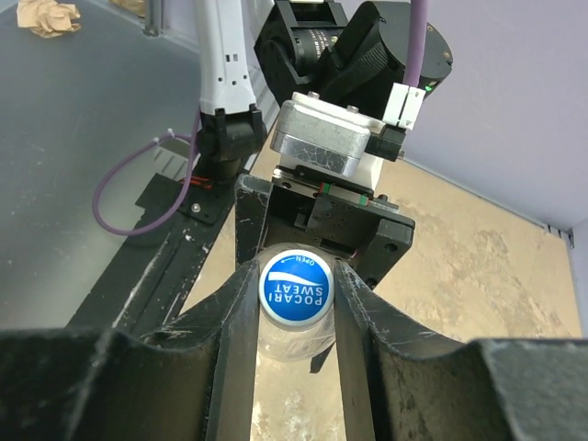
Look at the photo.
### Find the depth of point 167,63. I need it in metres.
~0.689 m

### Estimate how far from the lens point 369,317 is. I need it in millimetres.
~88 mm

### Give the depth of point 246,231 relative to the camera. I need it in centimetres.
~22.7 cm

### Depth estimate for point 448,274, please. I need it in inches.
~25.9 in

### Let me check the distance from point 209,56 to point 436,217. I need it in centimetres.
~51.3 cm

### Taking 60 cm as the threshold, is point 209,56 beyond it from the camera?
no

